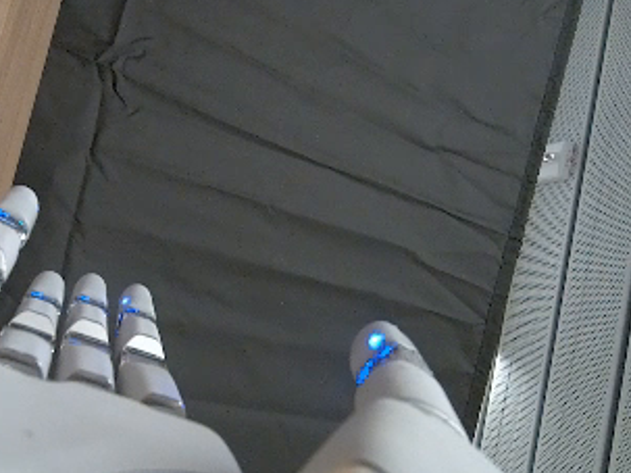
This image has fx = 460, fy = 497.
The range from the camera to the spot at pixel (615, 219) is 1.70 m.
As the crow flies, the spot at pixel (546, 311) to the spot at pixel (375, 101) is 1.18 m.
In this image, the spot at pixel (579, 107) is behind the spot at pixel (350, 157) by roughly 1.08 m.
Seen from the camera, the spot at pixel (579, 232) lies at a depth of 1.77 m.
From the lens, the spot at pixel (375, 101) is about 0.84 m away.
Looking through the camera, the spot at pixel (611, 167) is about 1.76 m away.
